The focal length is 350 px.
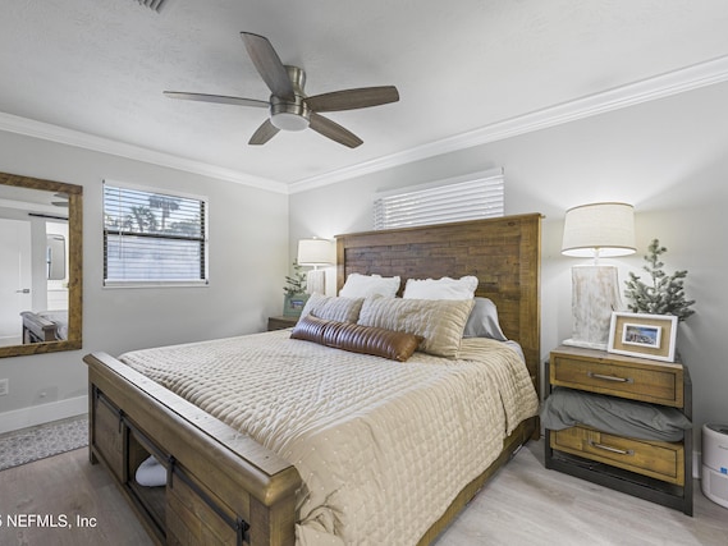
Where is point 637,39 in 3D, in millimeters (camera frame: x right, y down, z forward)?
(1456, -1246, 1884)

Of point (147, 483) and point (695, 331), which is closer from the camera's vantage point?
point (147, 483)

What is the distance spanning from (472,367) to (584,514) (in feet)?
2.93

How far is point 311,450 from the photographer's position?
1065 millimetres

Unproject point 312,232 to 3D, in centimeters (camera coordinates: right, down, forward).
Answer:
(-66, -53, 455)

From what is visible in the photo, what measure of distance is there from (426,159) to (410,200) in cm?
42

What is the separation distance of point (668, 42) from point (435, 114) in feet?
4.52

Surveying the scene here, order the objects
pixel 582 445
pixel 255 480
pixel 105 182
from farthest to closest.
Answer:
pixel 105 182, pixel 582 445, pixel 255 480

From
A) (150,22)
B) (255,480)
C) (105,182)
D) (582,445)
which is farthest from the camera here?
(105,182)

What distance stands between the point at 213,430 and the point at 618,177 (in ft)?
9.34

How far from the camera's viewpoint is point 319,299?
10.3 feet

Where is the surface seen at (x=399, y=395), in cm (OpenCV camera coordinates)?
(15, 51, 149)

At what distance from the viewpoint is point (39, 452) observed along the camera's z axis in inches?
98.0

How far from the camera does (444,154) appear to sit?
11.0 ft

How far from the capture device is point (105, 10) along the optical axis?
1.69m

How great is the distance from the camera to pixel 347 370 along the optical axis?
1.93 metres

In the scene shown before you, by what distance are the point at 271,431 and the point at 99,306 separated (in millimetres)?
3001

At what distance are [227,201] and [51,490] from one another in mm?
3036

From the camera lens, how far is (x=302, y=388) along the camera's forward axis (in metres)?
1.62

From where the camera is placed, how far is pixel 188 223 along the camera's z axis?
12.9 ft

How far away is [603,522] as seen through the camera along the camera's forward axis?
5.78ft

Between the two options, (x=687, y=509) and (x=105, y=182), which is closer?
(x=687, y=509)
